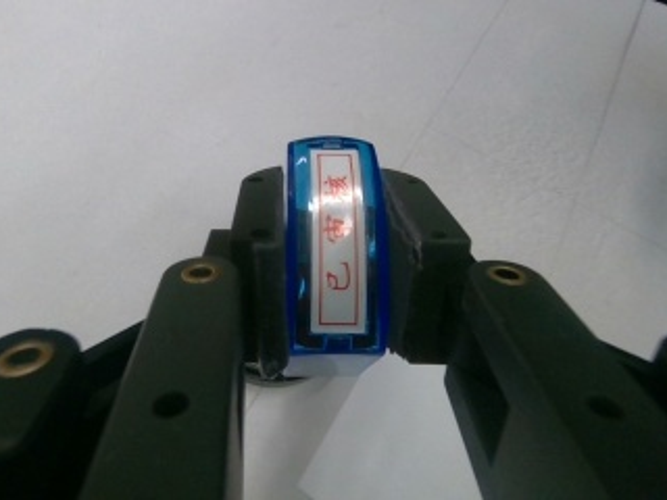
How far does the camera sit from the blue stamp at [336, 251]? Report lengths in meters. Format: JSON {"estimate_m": 0.100}
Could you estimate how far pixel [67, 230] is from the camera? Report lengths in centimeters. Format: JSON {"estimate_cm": 19.5}
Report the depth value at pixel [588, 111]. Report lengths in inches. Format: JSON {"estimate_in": 11.9}
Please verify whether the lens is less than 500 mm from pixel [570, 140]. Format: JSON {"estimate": true}
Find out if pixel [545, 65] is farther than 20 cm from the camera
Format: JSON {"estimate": true}
